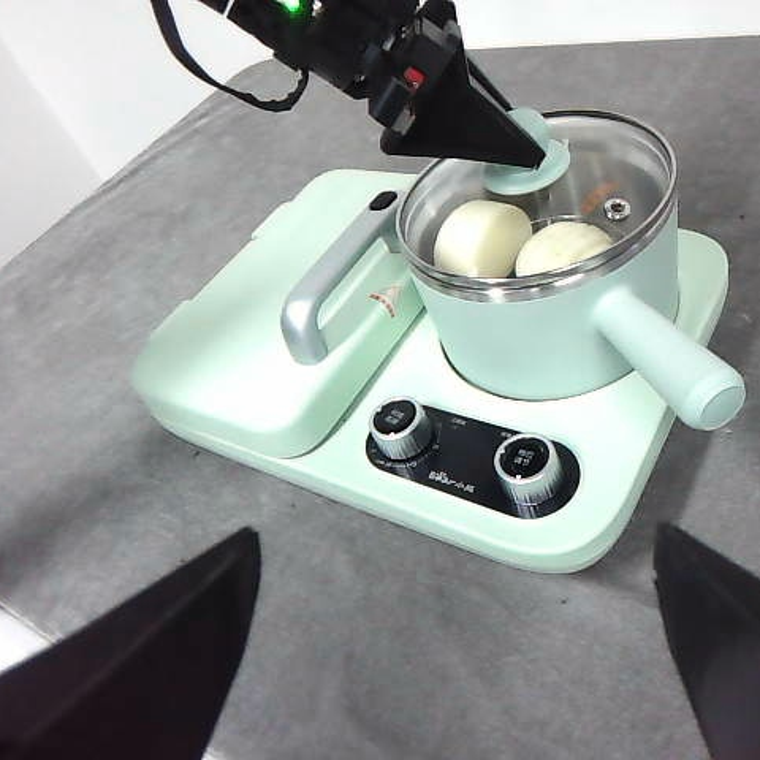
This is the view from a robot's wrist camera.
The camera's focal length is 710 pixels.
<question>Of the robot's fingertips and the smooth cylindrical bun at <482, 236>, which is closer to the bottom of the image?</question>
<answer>the robot's fingertips</answer>
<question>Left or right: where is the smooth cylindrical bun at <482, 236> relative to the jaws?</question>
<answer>right</answer>
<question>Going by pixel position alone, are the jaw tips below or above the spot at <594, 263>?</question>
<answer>below</answer>
